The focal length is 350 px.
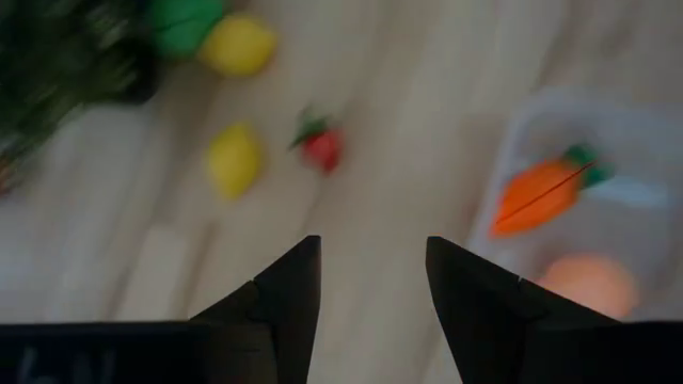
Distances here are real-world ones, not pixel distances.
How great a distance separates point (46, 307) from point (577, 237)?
1.571ft

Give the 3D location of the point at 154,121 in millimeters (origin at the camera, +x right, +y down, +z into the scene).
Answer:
(-173, -68, 312)

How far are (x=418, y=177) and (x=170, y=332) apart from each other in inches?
10.49

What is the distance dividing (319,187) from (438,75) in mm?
135

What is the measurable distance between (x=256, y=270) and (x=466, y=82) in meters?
0.24

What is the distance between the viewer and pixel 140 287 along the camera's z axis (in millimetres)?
315

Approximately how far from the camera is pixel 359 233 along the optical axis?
293 mm

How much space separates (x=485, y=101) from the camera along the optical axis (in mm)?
281

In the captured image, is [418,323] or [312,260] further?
[418,323]

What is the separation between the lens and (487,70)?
280mm

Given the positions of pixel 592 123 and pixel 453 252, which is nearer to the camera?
pixel 453 252

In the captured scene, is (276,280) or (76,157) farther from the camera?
(76,157)

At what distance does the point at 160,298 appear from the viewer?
313mm

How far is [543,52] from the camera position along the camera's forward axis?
0.28 metres

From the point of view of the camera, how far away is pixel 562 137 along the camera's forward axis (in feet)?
0.90

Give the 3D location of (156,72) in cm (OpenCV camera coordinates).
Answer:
(-16.8, -11.1, 30.6)

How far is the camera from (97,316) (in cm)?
32.0

